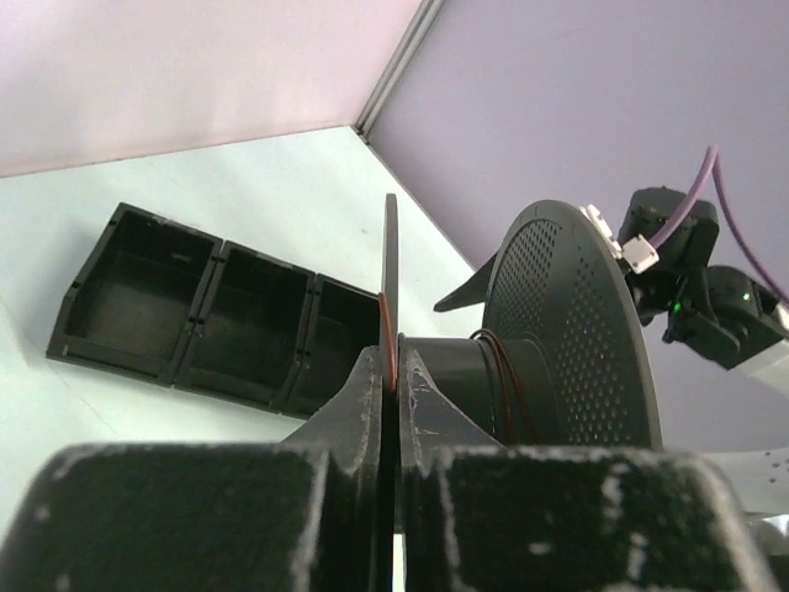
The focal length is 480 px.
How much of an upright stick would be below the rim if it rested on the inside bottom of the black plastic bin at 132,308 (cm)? 7.8
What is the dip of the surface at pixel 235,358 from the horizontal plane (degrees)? 0
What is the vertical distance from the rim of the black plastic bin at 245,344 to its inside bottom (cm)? 7.8
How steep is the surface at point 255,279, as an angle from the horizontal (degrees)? 89
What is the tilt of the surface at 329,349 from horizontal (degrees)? 1
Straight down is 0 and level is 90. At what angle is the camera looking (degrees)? 46
